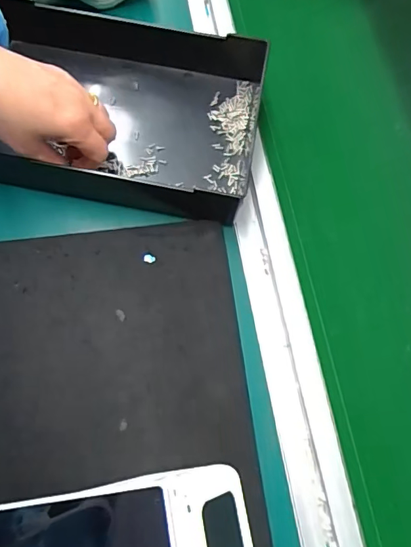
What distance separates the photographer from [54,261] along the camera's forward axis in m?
0.356

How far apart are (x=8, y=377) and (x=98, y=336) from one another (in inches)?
2.79

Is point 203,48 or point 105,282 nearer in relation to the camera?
point 105,282

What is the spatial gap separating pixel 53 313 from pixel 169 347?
0.307 feet

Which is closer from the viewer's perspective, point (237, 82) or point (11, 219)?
point (11, 219)

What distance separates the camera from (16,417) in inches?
12.63

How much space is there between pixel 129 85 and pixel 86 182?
0.127 m

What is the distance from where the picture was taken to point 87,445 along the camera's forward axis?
1.050ft

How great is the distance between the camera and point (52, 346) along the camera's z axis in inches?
13.37

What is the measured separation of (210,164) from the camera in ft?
1.305

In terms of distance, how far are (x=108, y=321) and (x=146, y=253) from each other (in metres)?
0.062

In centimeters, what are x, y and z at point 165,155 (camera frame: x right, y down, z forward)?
(-3.6, -10.6, 39.9)

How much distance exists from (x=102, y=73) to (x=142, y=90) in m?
0.041

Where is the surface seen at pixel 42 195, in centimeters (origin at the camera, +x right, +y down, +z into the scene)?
(-14.4, -6.9, 38.8)

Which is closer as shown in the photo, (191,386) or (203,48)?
(191,386)

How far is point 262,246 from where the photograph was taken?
40.3cm

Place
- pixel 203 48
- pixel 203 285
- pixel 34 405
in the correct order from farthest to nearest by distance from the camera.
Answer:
pixel 203 48
pixel 203 285
pixel 34 405

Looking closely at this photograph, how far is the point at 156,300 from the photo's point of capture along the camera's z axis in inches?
14.04

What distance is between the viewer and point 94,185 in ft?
1.173

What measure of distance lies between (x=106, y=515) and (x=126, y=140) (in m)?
0.349

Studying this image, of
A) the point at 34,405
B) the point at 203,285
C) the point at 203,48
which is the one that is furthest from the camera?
the point at 203,48

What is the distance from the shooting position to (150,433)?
0.326 meters

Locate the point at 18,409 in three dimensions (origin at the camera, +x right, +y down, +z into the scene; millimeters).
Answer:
(-133, 97, 323)
